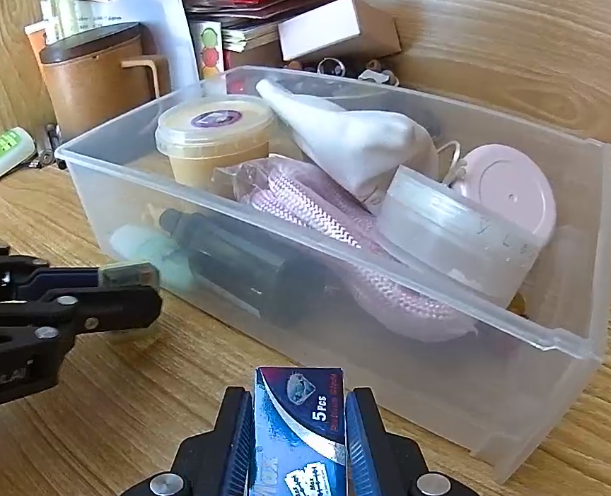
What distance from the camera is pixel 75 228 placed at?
0.279 metres

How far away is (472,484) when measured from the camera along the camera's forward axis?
136 millimetres

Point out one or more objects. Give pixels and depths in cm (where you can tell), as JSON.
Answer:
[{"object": "clear plastic bin", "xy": [571, 342]}, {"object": "small blue box", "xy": [298, 441], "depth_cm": 11.1}]

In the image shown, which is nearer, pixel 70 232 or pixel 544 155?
pixel 544 155

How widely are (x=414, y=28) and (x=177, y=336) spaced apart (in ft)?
1.007

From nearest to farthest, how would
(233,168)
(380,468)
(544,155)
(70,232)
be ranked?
(380,468)
(233,168)
(544,155)
(70,232)

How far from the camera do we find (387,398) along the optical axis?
158 millimetres

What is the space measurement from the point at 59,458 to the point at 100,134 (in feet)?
0.571

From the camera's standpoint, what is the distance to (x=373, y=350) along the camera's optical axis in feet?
0.471

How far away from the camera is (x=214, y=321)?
20.6cm

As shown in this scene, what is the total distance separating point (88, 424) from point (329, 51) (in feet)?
0.986

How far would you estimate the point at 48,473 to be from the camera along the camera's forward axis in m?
0.138

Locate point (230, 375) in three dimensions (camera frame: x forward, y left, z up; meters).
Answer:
(0.180, 0.032, -0.055)

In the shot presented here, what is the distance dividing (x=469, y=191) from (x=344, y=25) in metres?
0.175

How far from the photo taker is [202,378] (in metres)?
0.179

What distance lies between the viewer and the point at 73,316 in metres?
0.139

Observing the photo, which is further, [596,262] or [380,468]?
[596,262]

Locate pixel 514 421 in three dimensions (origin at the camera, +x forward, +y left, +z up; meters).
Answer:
(0.117, -0.066, -0.052)
